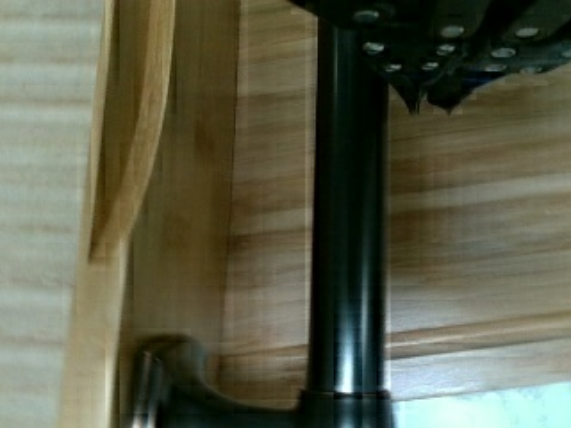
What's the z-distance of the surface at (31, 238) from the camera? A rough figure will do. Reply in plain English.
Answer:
In this image, the depth of the surface at (31, 238) is roughly 0.23 m.
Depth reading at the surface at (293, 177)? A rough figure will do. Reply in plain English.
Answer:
The camera is separated from the surface at (293, 177) by 0.22 m.
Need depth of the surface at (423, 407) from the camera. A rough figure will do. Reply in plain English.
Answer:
The surface at (423, 407) has a depth from the camera of 0.20 m.
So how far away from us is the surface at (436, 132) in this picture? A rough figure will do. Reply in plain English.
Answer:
The surface at (436, 132) has a depth from the camera of 0.22 m.
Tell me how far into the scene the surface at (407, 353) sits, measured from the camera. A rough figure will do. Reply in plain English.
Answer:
The camera sees the surface at (407, 353) at a depth of 0.21 m.
